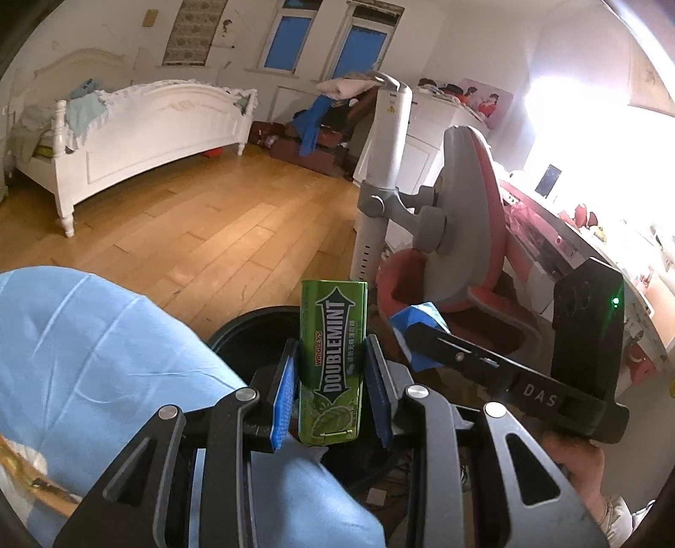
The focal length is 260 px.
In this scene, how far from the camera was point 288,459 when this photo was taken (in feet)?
0.423

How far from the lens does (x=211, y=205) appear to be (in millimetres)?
1376

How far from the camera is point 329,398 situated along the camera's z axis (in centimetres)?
10.9

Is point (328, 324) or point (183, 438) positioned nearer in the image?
point (183, 438)

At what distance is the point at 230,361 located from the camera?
33.5cm

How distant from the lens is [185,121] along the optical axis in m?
1.339

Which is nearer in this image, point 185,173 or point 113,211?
point 113,211

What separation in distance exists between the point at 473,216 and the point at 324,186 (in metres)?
1.905

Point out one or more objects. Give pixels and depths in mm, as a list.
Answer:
- tall green Doublemint gum box (333,358): 111 mm

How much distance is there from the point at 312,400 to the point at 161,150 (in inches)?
72.83

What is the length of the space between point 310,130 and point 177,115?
1.240 m

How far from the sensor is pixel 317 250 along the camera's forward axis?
135.1cm

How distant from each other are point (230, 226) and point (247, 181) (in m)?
0.686

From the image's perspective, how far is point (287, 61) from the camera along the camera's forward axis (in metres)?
2.391

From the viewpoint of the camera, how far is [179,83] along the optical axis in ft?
3.432

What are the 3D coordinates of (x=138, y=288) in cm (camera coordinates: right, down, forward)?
(-73.6, 2.7, 79.4)

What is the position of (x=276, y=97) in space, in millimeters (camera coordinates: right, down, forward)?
(-695, -2331, 2632)

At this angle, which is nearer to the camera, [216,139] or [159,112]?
[159,112]
